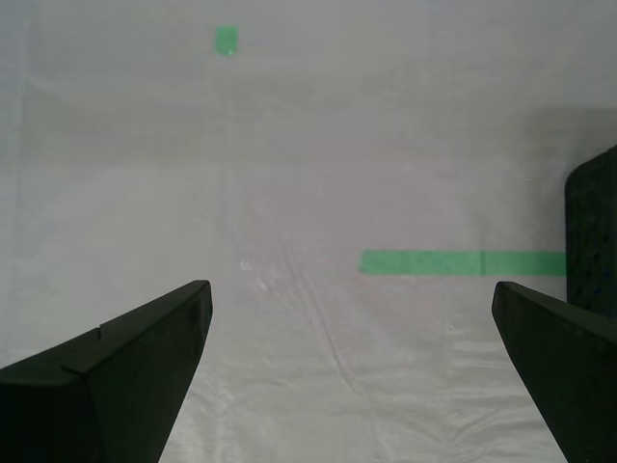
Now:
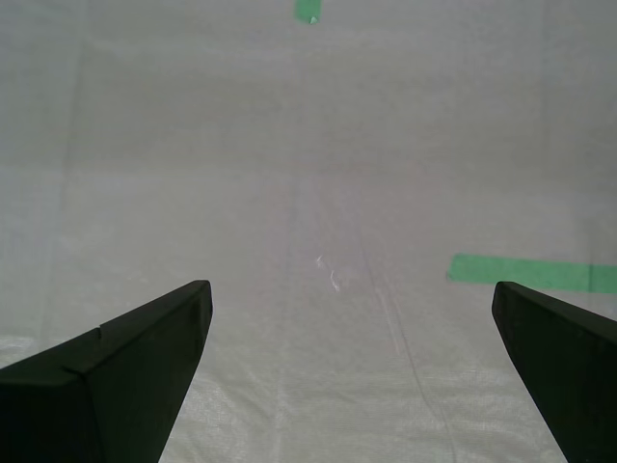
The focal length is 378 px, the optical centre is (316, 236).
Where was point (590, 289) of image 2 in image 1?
[483, 273]
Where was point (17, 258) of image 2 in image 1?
out of view
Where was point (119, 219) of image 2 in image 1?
[68, 239]
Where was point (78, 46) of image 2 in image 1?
[21, 86]
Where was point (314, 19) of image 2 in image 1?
[231, 52]
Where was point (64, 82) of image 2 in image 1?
[9, 119]
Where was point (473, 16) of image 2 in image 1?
[371, 40]
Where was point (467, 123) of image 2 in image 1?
[370, 134]
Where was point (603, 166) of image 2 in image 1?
[489, 164]
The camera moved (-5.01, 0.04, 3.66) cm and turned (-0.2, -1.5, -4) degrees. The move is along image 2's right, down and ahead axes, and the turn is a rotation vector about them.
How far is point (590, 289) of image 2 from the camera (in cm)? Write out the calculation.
Match in image 1: (483, 273)
Lens distortion: small
Corrected for the turn = (483, 273) rotated by (0.2, 1.5, 4) degrees = (492, 284)
Parallax in x = 492 - 590 = -98 px
Pixels from centre = 492 - 316 = 176 px
Depth = (focal length * move right - pixels from centre * move ahead) / parallax = (378 * (-5.01) - 176 * 3.66) / (-98) = (-1893.78 - 644.16) / (-98) = -2537.94 / (-98) = 25.9 cm
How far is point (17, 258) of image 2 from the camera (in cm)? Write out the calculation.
Match in image 1: out of view, so can't triangulate
Depth by eye: about 26.7 cm
